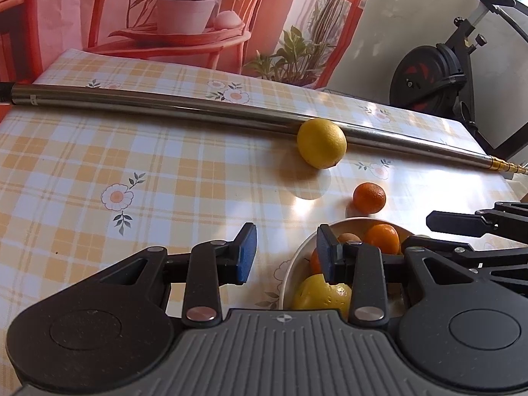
**If this photo is mirrored horizontally, which side of the exercise bike at column 433, row 79 will the big yellow lemon at column 321, row 140 be on, left or right?**
right

**To put the exercise bike at column 433, row 79 on the opposite side of the long steel tube at column 58, row 96 in the camera's view, should it be moved right or left?**
left

**Sweeping the big yellow lemon at column 321, row 140 farther from the long steel tube at column 58, row 96: fingers go on which side of the big yellow lemon at column 321, row 140, left or right, in the camera view?**
left

